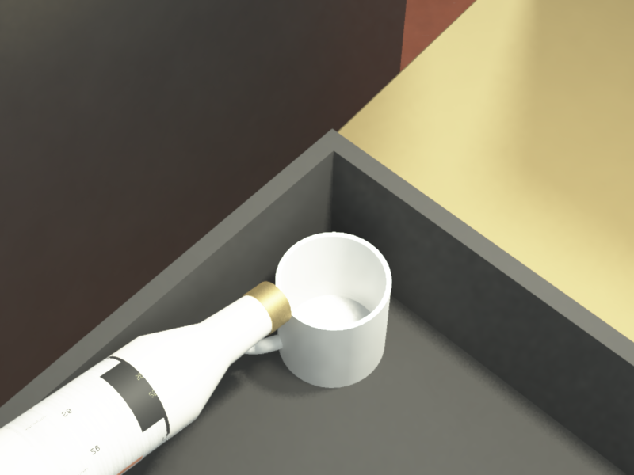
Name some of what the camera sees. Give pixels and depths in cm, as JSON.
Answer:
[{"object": "mug", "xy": [332, 298], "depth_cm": 86.1}]

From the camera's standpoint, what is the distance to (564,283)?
2.878 feet

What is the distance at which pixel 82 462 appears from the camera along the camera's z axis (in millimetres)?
645

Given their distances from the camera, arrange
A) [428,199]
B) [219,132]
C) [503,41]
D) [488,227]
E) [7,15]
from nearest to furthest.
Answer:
[428,199]
[7,15]
[488,227]
[503,41]
[219,132]

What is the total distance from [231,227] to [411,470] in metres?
0.201

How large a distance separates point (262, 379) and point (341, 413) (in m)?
0.060

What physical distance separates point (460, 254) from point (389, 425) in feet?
0.433

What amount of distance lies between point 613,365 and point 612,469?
0.354 feet

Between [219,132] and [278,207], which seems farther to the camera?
[219,132]

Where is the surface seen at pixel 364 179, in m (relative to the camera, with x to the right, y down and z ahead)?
(0.032, -0.038, 0.788)

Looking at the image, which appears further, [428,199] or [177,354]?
[428,199]

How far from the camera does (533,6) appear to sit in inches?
40.92

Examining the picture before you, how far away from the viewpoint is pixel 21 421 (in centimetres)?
65.1

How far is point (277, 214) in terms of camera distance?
2.576 feet

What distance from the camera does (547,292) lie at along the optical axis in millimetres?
731

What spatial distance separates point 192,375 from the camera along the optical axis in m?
0.692

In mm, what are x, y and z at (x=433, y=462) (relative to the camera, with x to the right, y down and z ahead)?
(78, 149, 793)

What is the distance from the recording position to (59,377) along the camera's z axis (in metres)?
0.696
